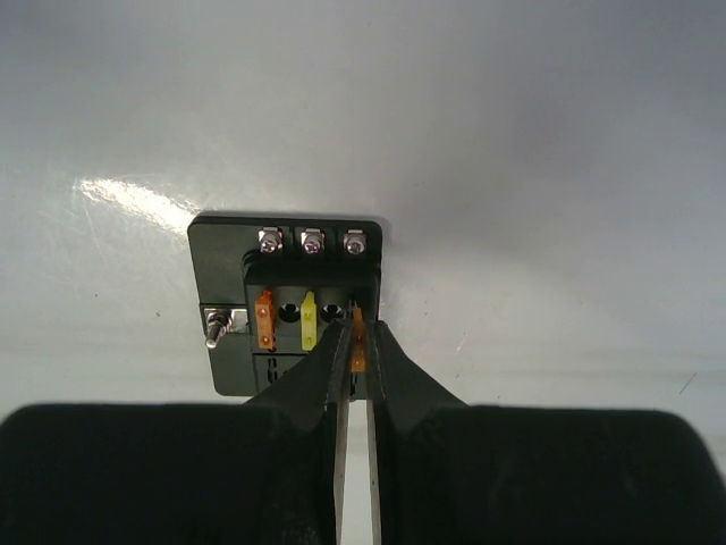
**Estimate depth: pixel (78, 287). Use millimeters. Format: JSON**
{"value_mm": 177}

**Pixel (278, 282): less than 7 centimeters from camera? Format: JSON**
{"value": false}

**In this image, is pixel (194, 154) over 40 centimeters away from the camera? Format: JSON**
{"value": false}

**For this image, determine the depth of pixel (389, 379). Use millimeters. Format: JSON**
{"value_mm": 92}

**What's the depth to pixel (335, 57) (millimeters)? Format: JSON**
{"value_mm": 135}

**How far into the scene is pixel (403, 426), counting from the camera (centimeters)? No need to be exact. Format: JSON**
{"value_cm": 6}

